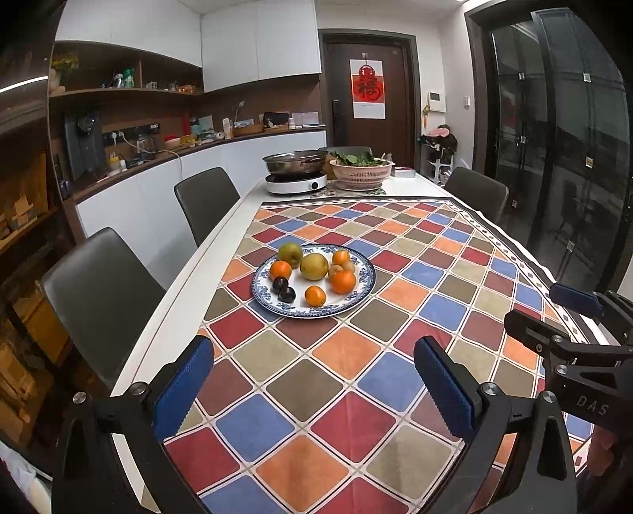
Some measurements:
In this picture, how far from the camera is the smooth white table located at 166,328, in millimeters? 348 mm.
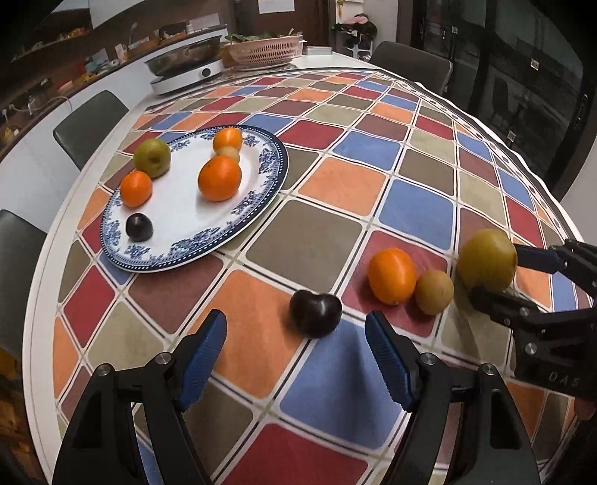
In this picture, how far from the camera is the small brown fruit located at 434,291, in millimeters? 118 mm.
